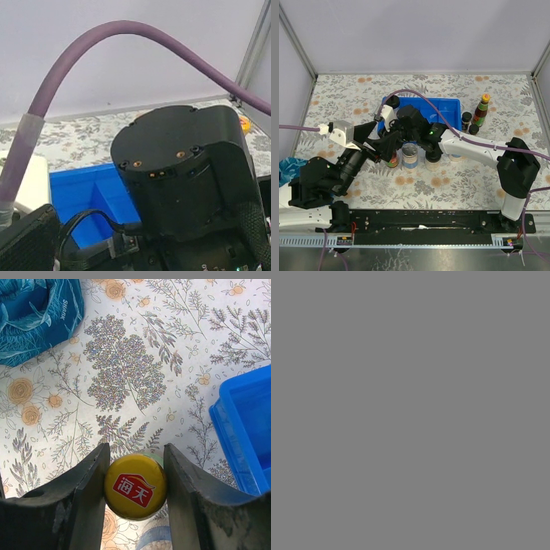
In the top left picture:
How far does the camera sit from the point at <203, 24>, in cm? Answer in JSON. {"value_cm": 93.1}
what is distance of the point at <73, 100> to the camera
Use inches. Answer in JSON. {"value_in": 35.1}
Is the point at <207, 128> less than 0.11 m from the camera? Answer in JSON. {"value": false}
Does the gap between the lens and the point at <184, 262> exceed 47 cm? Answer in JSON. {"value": false}
